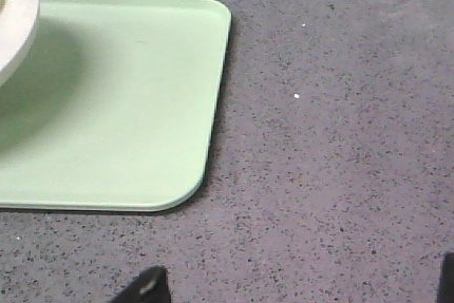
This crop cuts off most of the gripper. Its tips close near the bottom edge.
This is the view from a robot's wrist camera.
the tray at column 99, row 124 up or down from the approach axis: down
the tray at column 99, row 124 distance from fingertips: 34.7 centimeters
